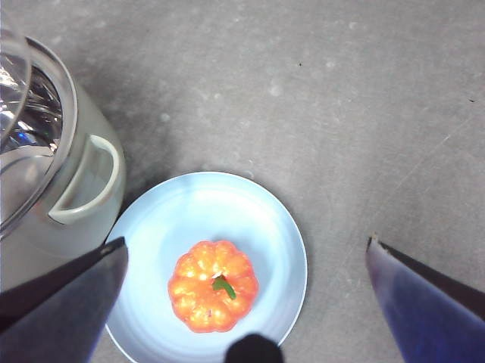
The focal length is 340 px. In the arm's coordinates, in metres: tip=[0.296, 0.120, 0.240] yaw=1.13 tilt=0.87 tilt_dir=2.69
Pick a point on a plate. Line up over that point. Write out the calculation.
Plate: pixel (250, 228)
Spot straight below the gripper: (241, 311)
Gap right in the image ≈ 0.008 m
Gap up in the image ≈ 0.090 m
Image right, in the arm's axes = (cos(yaw), sin(yaw)) = (cos(1.13), sin(1.13)) = (0.427, 0.904)
Image up, in the arm's axes = (-sin(yaw), cos(yaw)) = (-0.904, 0.427)
Move = gap right × image right + gap up × image up = 0.008 × (0.427, 0.904) + 0.090 × (-0.904, 0.427) = (-0.078, 0.046) m
New position = tip + move = (0.296, 0.120) + (-0.078, 0.046) = (0.218, 0.166) m
Length of the move = √((-0.078)² + 0.046²) = 0.091 m
Lined up before the move (within 0.02 m)? 0.091 ≥ 0.02, so no
